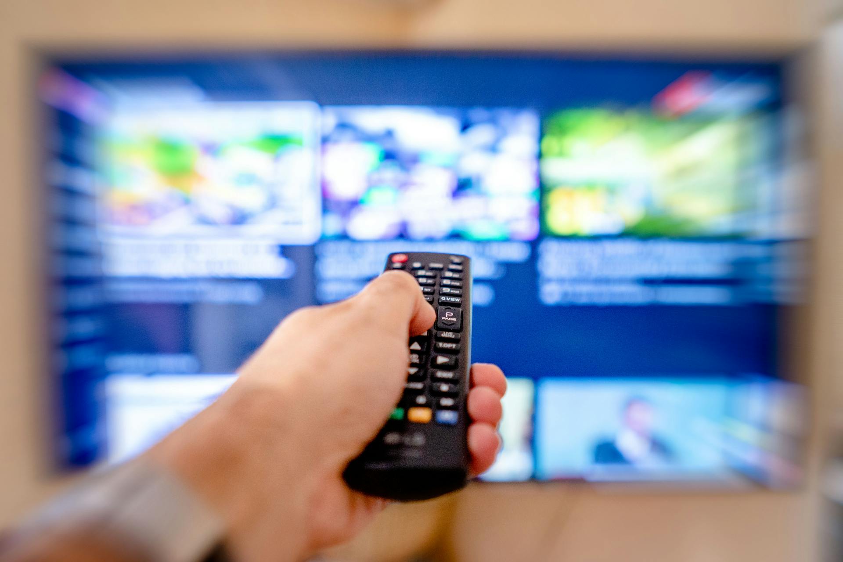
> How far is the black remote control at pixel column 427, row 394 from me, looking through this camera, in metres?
0.247
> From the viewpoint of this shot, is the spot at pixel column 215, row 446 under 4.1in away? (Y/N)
N
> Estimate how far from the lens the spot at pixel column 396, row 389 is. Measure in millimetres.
251
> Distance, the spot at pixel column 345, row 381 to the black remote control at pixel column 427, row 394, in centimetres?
4.3
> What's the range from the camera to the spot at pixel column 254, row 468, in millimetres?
218
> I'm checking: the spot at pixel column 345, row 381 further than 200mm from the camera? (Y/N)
Y
